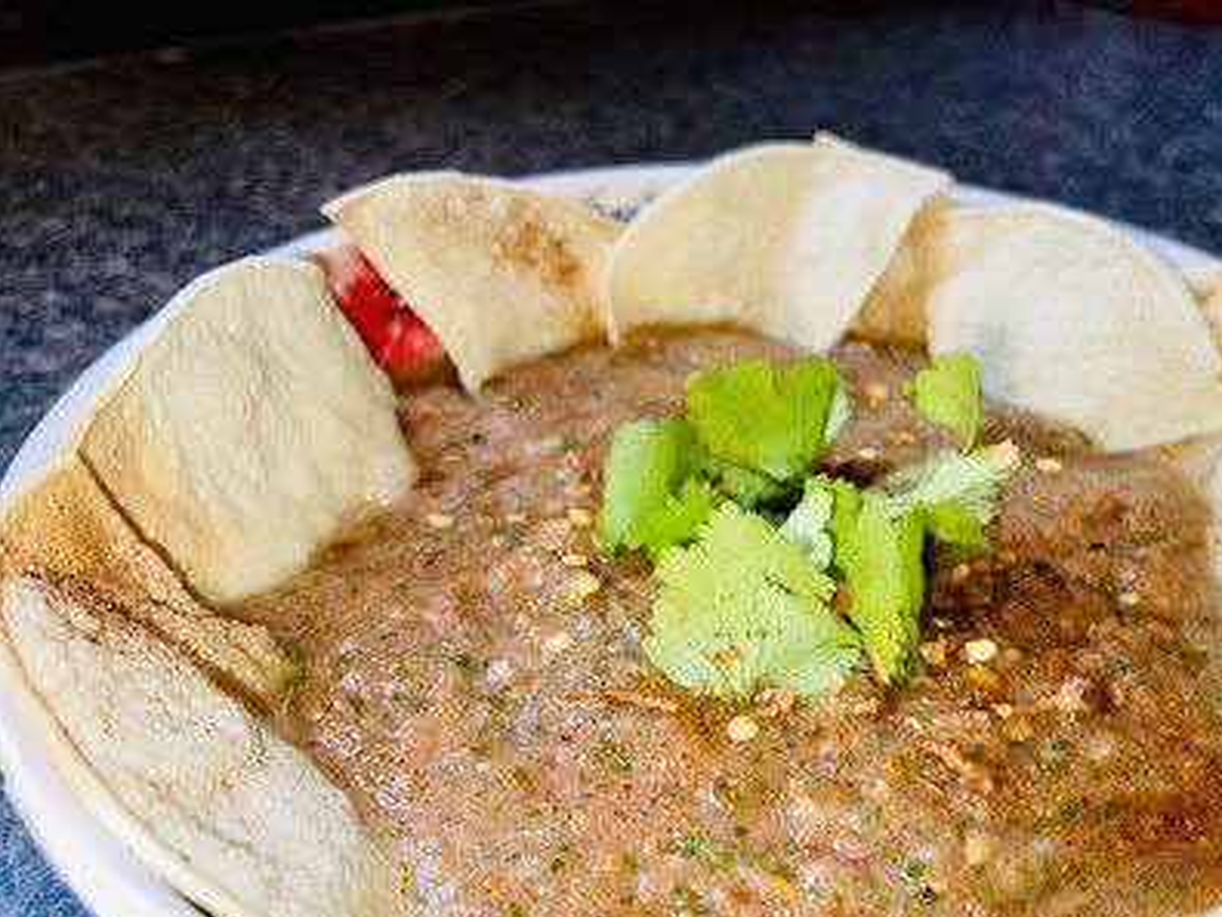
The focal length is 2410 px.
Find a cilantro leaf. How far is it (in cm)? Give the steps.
Position in the image: (745, 612)
Endpoints: (655, 566), (853, 665)
Span in the image = √((853 - 655)² + (665 - 566)²) = 221 px
Physical span ≈ 3.0 cm
Depth = focal length × physical span / span in the image = 2410 × 3.0 / 221 = 32.7 cm
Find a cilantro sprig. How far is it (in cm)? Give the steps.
Position in the image: (791, 526)
Endpoints: (606, 551), (1016, 461)
Span in the image = √((1016 - 606)² + (551 - 461)²) = 420 px
Physical span ≈ 5.9 cm
Depth = focal length × physical span / span in the image = 2410 × 5.9 / 420 = 33.9 cm
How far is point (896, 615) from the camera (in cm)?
32.9
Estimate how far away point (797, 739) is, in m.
0.325
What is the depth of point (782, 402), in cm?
36.0
